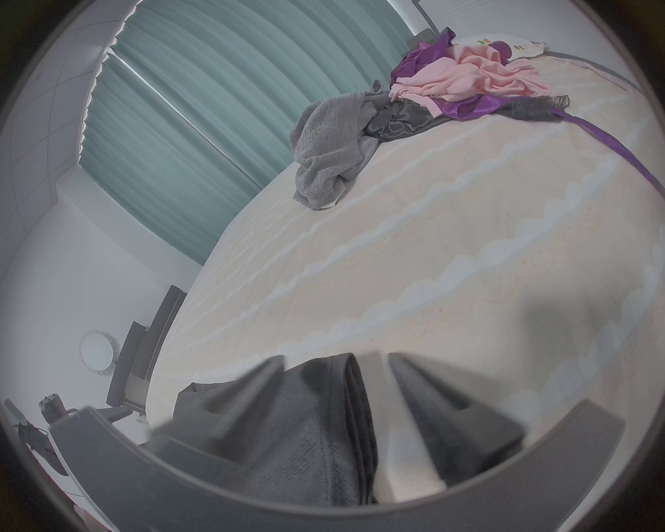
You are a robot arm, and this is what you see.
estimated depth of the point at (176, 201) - 1.495 m.
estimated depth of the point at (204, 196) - 1.511 m.
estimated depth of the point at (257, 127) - 1.110 m.
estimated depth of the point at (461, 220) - 0.108 m.
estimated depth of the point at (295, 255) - 0.231 m.
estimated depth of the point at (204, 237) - 1.903 m.
